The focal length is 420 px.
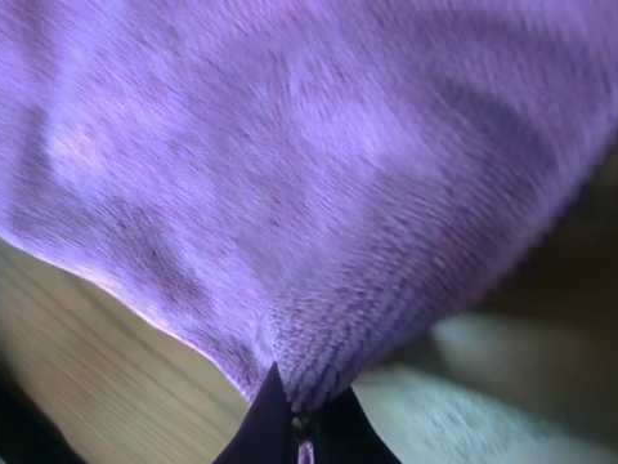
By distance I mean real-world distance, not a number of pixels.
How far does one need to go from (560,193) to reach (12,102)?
0.193 m

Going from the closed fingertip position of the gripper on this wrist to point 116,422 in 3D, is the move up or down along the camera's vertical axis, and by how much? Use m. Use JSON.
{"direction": "down", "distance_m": 0.062}

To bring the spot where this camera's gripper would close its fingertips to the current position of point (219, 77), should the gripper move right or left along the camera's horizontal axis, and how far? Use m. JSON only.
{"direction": "left", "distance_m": 0.019}

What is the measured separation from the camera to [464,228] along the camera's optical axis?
3.13 inches

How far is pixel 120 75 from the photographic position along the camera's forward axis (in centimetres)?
12.2

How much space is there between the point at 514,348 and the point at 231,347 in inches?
3.12

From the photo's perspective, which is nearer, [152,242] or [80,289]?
[152,242]

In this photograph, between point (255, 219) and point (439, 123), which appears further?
point (255, 219)

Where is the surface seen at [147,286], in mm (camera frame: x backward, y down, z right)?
(-141, 19, -55)

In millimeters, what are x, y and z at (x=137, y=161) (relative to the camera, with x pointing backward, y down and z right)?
(-129, -22, -54)

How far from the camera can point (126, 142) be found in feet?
0.424

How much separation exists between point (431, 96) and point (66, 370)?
241mm

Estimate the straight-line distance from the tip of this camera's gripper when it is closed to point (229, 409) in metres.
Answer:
0.061

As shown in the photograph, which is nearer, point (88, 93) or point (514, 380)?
point (514, 380)

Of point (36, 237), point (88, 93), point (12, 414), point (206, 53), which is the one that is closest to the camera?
point (206, 53)

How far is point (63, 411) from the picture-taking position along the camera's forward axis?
25.2 centimetres

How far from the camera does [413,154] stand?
0.266ft

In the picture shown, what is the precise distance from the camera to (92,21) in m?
0.123

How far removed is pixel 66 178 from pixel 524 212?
0.505 feet

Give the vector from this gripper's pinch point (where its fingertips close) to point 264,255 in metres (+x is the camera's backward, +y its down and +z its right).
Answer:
(-0.016, -0.028, -0.009)

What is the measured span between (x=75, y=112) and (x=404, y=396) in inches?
5.35

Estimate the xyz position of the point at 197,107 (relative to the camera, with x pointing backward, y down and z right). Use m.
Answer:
(-0.110, -0.033, -0.030)

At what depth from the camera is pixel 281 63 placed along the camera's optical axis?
0.302 ft

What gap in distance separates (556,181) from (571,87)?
0.048 feet

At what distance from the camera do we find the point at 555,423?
8.1 cm

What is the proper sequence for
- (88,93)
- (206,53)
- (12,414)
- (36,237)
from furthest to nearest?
(12,414)
(36,237)
(88,93)
(206,53)

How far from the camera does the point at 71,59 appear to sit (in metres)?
0.134
